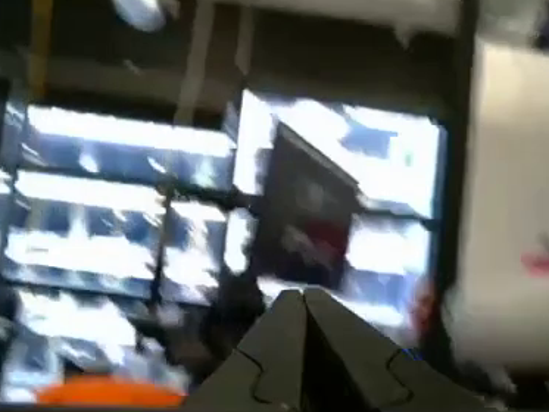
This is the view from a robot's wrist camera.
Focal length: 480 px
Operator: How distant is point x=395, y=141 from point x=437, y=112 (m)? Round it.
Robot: 0.3
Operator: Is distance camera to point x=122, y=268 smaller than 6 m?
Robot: yes
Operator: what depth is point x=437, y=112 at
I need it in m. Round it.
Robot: 3.4
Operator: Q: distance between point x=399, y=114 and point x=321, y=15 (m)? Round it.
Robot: 0.8
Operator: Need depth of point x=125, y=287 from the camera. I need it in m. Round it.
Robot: 3.1
